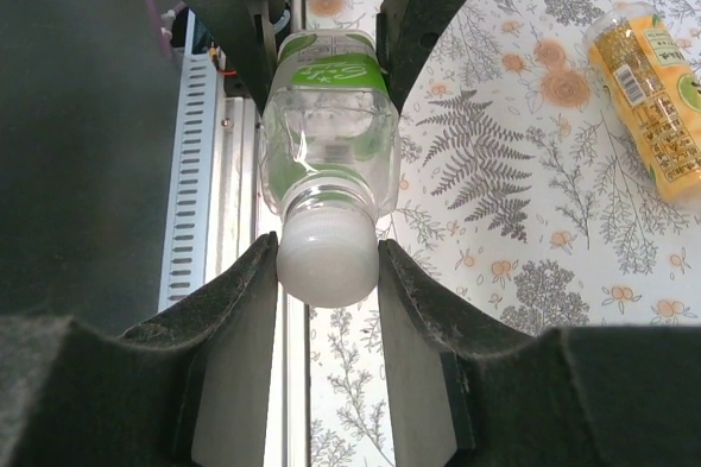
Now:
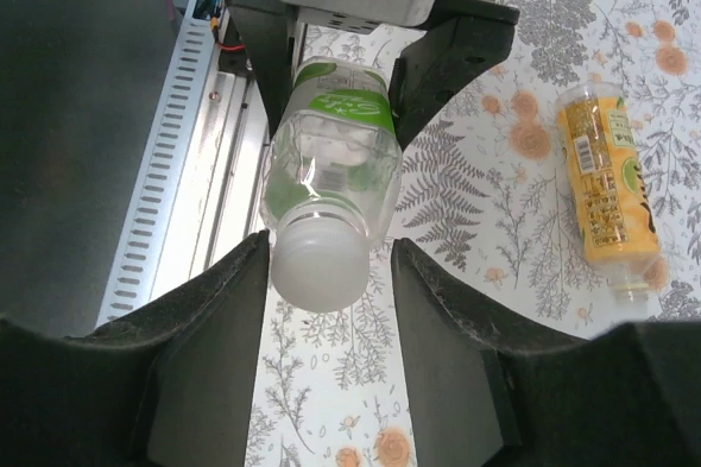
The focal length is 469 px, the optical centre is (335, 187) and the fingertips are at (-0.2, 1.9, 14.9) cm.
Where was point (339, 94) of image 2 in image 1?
[321, 63]
